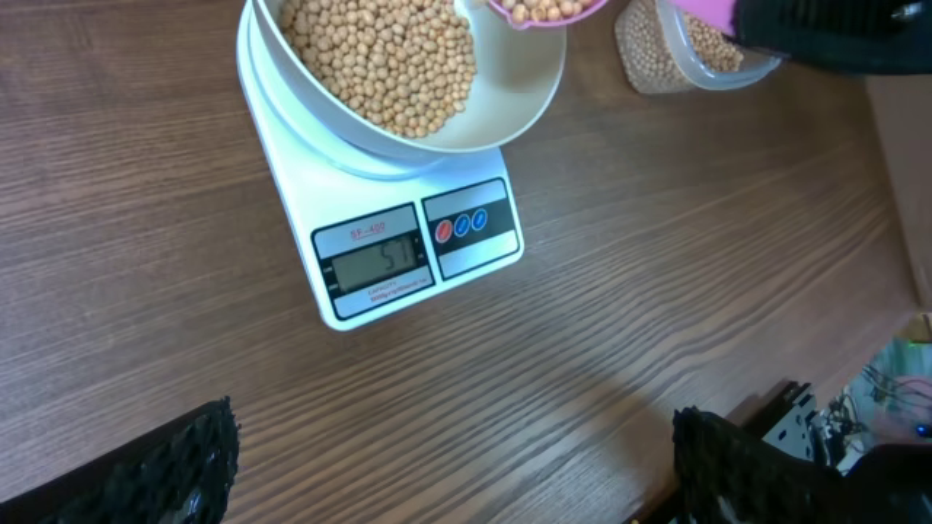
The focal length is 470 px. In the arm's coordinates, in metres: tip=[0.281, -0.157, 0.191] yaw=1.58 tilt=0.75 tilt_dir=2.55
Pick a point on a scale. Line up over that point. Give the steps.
Scale: pixel (405, 226)
Where the gripper would land: (301, 361)
Gap right in the picture ≈ 0.055 m
Gap up in the picture ≈ 0.082 m
Picture right, in the arm's axes = (cos(yaw), sin(yaw)) = (cos(1.58), sin(1.58)) = (-0.009, 1.000)
Picture up, in the arm's axes = (-sin(yaw), cos(yaw)) = (-1.000, -0.009)
Move = gap right * picture right + gap up * picture up = 0.055 * (-0.009, 1.000) + 0.082 * (-1.000, -0.009) = (-0.082, 0.054) m
New position = tip + move = (0.281, -0.157) + (-0.082, 0.054) = (0.199, -0.103) m
Length of the move = sqrt((-0.082)^2 + 0.054^2) = 0.098 m
Lined up already (within 0.02 m)? 0.098 >= 0.02, so no
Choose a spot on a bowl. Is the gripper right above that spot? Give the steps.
Bowl: pixel (519, 57)
Where the gripper would land: (301, 361)
Gap right in the picture ≈ 0.105 m
Gap up in the picture ≈ 0.183 m
Picture right, in the arm's axes = (cos(yaw), sin(yaw)) = (cos(1.58), sin(1.58)) = (-0.009, 1.000)
Picture up, in the arm's axes = (-sin(yaw), cos(yaw)) = (-1.000, -0.009)
Move = gap right * picture right + gap up * picture up = 0.105 * (-0.009, 1.000) + 0.183 * (-1.000, -0.009) = (-0.184, 0.103) m
New position = tip + move = (0.281, -0.157) + (-0.184, 0.103) = (0.097, -0.054) m
Length of the move = sqrt((-0.184)^2 + 0.103^2) = 0.211 m
Lined up (within 0.02 m)? 0.211 >= 0.02, so no
